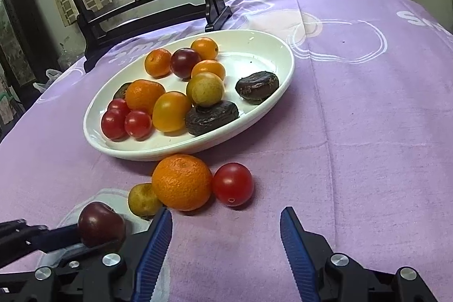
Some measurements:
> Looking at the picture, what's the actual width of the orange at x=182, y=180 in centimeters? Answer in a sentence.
That'd be about 4.3 centimeters.
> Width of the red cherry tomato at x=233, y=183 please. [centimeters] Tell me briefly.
2.8 centimeters or so.
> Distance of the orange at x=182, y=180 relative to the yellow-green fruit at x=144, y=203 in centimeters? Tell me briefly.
Just about 3.8 centimeters.
